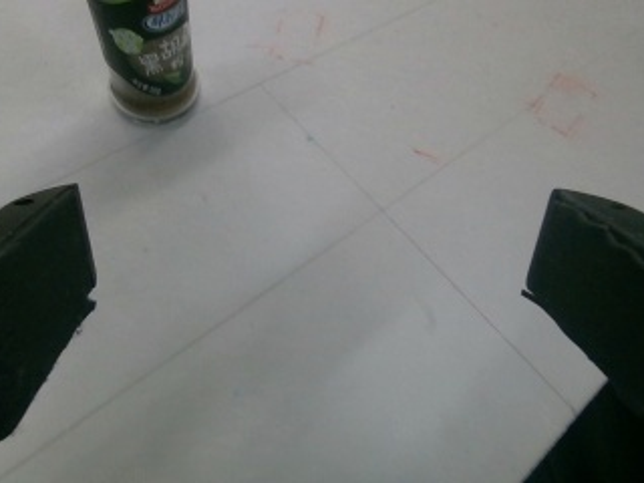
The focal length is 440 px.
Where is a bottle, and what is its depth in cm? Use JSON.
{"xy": [143, 25], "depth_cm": 15.8}
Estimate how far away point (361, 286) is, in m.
0.178
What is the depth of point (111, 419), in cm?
14.6
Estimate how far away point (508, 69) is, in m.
0.248
